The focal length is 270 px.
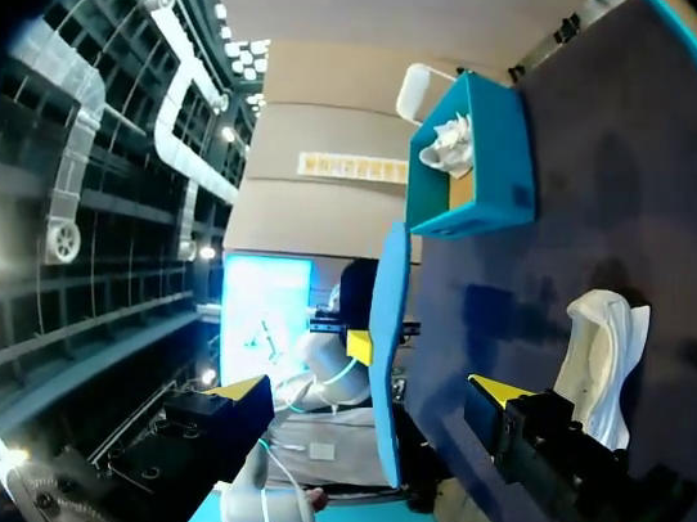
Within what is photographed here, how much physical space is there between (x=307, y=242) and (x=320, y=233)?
0.123m

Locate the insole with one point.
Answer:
(390, 351)

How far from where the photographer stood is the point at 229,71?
4.762 metres

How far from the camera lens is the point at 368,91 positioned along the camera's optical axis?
206.6 centimetres

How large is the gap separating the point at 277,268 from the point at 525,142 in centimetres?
171.1

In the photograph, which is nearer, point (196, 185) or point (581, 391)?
point (581, 391)

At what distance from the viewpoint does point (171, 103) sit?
346.1 centimetres

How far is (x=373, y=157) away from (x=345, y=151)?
0.834ft

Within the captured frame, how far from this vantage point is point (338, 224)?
211.7cm

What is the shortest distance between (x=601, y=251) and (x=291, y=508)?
674mm

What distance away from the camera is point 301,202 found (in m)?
2.148

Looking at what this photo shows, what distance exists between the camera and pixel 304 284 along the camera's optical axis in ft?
6.200

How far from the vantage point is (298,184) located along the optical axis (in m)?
2.209

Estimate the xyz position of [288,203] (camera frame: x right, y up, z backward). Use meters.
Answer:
(-0.486, 0.465, -2.129)

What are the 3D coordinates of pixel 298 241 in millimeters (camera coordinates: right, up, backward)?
(-374, 152, -2024)

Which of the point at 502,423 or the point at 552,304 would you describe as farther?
the point at 552,304

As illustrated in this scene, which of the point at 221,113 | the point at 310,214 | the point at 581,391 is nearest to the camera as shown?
the point at 581,391

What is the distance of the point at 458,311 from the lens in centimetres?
66.8
